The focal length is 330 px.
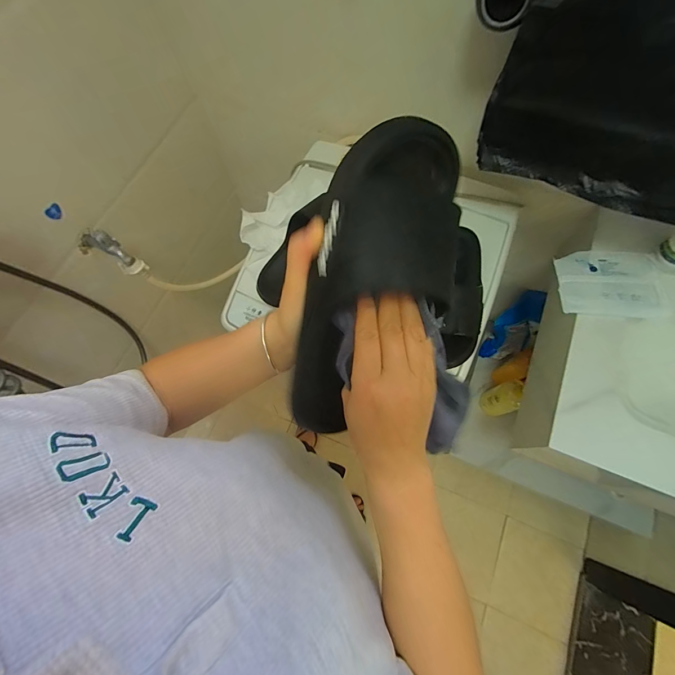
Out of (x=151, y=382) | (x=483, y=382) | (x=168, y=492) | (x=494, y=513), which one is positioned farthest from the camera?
(x=494, y=513)

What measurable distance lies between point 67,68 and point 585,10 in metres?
0.708

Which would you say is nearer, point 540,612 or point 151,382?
point 151,382

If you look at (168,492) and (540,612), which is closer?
(168,492)

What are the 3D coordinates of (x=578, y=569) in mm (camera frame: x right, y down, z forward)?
(869, 834, 1205)

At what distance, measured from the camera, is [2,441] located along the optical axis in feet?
0.609

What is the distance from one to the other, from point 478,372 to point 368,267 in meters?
1.085

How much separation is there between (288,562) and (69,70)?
757mm

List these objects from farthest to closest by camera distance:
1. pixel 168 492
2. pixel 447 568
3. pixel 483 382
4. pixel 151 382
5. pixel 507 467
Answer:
pixel 483 382
pixel 507 467
pixel 151 382
pixel 447 568
pixel 168 492

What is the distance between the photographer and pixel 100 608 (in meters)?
0.161

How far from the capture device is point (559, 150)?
47.3 centimetres

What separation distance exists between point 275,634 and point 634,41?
61.2cm

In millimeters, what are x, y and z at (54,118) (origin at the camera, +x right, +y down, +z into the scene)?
(-475, -367, 562)

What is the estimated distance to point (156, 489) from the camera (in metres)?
0.208

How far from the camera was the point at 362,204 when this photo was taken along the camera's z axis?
237 millimetres

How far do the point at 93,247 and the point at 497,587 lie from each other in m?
1.685

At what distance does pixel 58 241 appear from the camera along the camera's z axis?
0.674 meters

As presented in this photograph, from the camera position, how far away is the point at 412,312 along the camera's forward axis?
26.6cm

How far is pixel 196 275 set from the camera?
3.454 feet

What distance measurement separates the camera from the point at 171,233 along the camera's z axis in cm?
92.8

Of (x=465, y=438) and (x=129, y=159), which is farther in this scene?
(x=465, y=438)

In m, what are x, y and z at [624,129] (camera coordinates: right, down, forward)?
(0.353, -0.255, 0.411)

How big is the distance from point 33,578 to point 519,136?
66.7 cm
